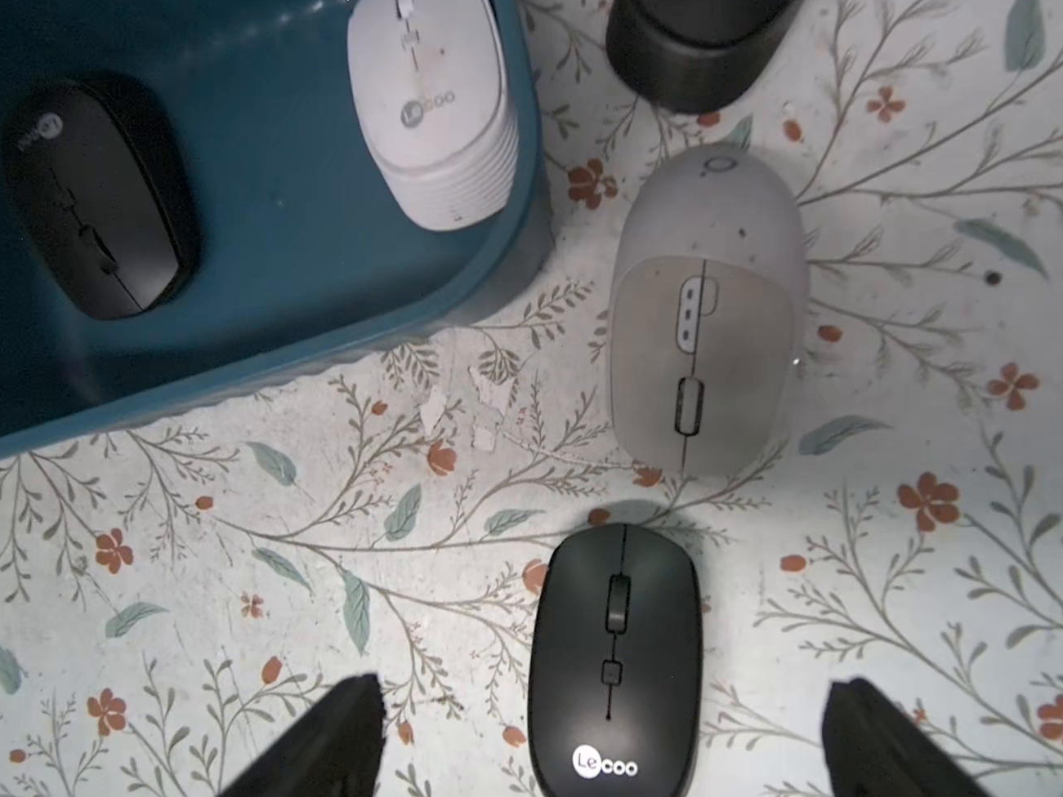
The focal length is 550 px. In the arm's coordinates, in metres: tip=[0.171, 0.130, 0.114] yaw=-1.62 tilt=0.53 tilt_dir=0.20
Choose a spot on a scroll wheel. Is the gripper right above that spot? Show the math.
Scroll wheel: at (618, 581)
Where the gripper would land: (654, 567)
Offset right in the picture ≈ -0.012 m
Offset up in the picture ≈ -0.004 m
Picture right, in the arm's axes = (cos(yaw), sin(yaw)) = (cos(-1.62), sin(-1.62)) = (-0.049, -0.999)
Picture up, in the arm's axes = (-sin(yaw), cos(yaw)) = (0.999, -0.049)
Move = offset right · picture right + offset up · picture up = -0.012 · (-0.049, -0.999) + (-0.004) · (0.999, -0.049) = (-0.003, 0.012) m
Goal = tip + move = (0.171, 0.130) + (-0.003, 0.012) = (0.168, 0.142) m
Distance to move = √((-0.003)² + 0.012²) = 0.012 m
Lined up (within 0.02 m)? 0.012 < 0.02, so yes
